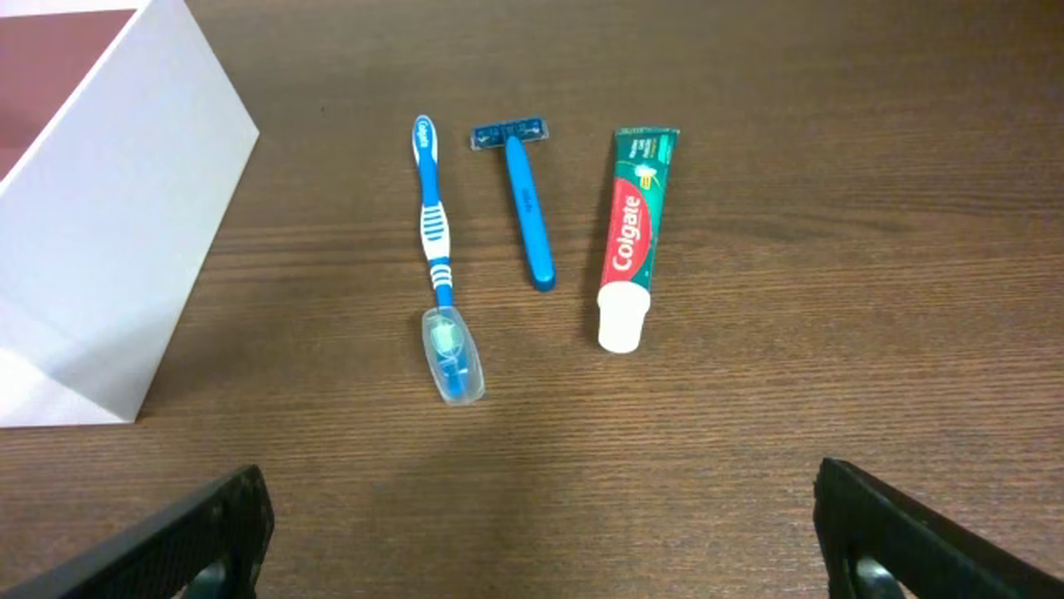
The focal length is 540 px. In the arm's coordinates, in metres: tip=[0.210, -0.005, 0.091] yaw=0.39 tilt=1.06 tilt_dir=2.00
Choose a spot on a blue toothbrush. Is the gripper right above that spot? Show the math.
Blue toothbrush: at (453, 356)
Going straight down, the gripper lands at: (546, 585)
Error right in the image ≈ -0.035 m
Error up in the image ≈ 0.075 m
Image right, in the arm's axes = (cos(yaw), sin(yaw)) = (cos(0.39), sin(0.39)) = (0.925, 0.380)
Image up, in the arm's axes = (-sin(yaw), cos(yaw)) = (-0.380, 0.925)
Move = error right × image right + error up × image up = -0.035 × (0.925, 0.380) + 0.075 × (-0.380, 0.925) = (-0.061, 0.056) m
Goal = tip + move = (0.210, -0.005) + (-0.061, 0.056) = (0.149, 0.051) m
Distance to move = √((-0.061)² + 0.056²) = 0.083 m
Lined up (within 0.02 m)? 0.083 ≥ 0.02, so no
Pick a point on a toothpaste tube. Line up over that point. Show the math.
Toothpaste tube: at (644, 143)
Going straight down, the gripper lands at: (546, 585)
Error right in the image ≈ 0.053 m
Error up in the image ≈ 0.205 m
Image right, in the arm's axes = (cos(yaw), sin(yaw)) = (cos(0.39), sin(0.39)) = (0.925, 0.380)
Image up, in the arm's axes = (-sin(yaw), cos(yaw)) = (-0.380, 0.925)
Move = error right × image right + error up × image up = 0.053 × (0.925, 0.380) + 0.205 × (-0.380, 0.925) = (-0.029, 0.210) m
Goal = tip + move = (0.210, -0.005) + (-0.029, 0.210) = (0.181, 0.205) m
Distance to move = √((-0.029)² + 0.210²) = 0.212 m
Already lined up (within 0.02 m)? 0.212 ≥ 0.02, so no
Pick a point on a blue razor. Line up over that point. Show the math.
Blue razor: at (504, 133)
Going straight down, the gripper lands at: (546, 585)
Error right in the image ≈ -0.021 m
Error up in the image ≈ 0.224 m
Image right, in the arm's axes = (cos(yaw), sin(yaw)) = (cos(0.39), sin(0.39)) = (0.925, 0.380)
Image up, in the arm's axes = (-sin(yaw), cos(yaw)) = (-0.380, 0.925)
Move = error right × image right + error up × image up = -0.021 × (0.925, 0.380) + 0.224 × (-0.380, 0.925) = (-0.105, 0.199) m
Goal = tip + move = (0.210, -0.005) + (-0.105, 0.199) = (0.105, 0.194) m
Distance to move = √((-0.105)² + 0.199²) = 0.225 m
Already lined up (within 0.02 m)? 0.225 ≥ 0.02, so no
